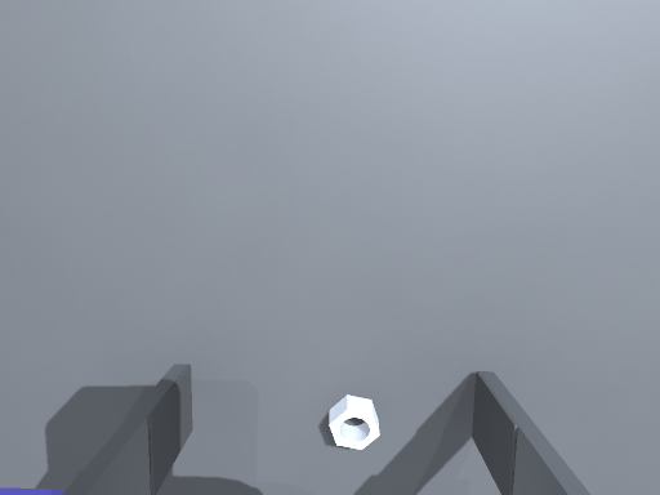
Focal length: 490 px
What's the camera's distance to the nut seen at [353, 432]?
(a) 143 millimeters
(b) 509 millimeters
(c) 270 millimeters
Answer:
(a) 143 millimeters
The nut seen at [353, 432] from the spot at pixel [574, 451], distance?
(a) 48 millimeters
(b) 133 millimeters
(c) 95 millimeters
(d) 67 millimeters
Answer:
(d) 67 millimeters
How far is the spot at pixel [359, 329] from the spot at pixel [57, 420]?
(a) 164 millimeters
(b) 97 millimeters
Answer:
(b) 97 millimeters
